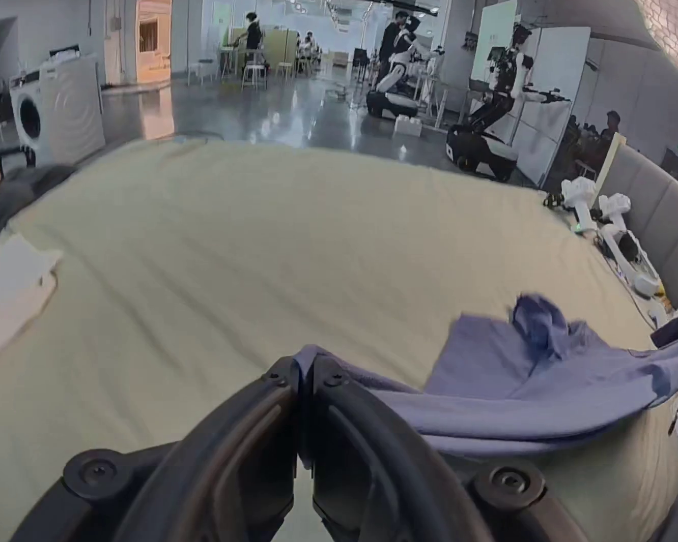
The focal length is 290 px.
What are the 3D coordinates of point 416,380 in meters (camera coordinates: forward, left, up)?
(0.338, -0.097, -0.137)

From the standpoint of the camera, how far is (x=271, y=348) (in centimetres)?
33.8

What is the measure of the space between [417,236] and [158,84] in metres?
6.619

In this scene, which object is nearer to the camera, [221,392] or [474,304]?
[221,392]

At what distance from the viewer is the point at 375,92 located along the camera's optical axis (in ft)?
11.021

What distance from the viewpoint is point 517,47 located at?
5.692ft

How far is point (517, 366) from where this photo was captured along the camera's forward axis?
37.0cm

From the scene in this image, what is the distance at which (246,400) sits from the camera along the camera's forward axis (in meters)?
0.079

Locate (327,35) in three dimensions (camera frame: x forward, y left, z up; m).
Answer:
(4.801, 0.135, 5.027)

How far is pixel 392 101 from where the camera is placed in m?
3.277

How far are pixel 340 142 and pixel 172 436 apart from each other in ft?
8.788

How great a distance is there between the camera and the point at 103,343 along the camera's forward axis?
0.278 meters

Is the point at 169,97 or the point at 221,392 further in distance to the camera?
the point at 169,97

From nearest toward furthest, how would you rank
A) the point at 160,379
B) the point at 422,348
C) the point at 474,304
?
1. the point at 160,379
2. the point at 422,348
3. the point at 474,304

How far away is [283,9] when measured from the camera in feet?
14.556

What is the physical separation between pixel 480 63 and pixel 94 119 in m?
4.653

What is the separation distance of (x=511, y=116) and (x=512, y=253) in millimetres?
3466

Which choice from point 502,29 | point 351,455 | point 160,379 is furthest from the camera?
point 502,29

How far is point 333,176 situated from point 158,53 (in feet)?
23.340

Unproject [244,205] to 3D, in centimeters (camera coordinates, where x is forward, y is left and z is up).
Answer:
(56.5, 19.6, 13.5)

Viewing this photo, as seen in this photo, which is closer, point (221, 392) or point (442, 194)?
point (221, 392)

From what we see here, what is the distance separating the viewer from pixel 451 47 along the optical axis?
4.015 metres
